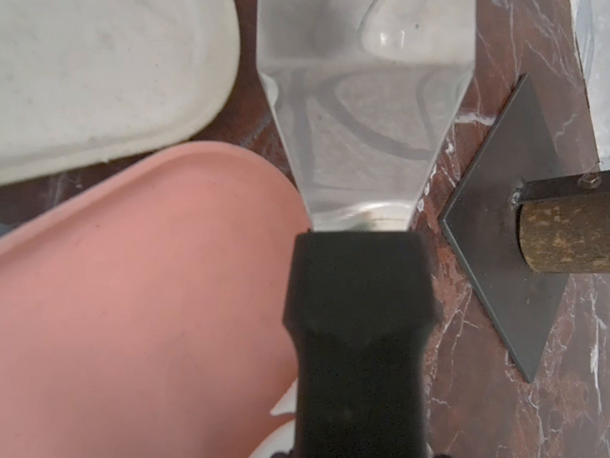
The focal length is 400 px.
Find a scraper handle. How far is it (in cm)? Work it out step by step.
Position in the image: (361, 298)
Opposite edges: (296, 413), (424, 412)
Size in pixels = √((424 - 296)² + (413 - 412)²) = 128 px
True size ≈ 2.4 cm
Depth = focal length · true size / size in pixels = 400 · 2.4 / 128 = 7.5 cm
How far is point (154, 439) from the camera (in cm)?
11.5
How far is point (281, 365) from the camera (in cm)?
14.3
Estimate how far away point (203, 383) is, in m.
0.124
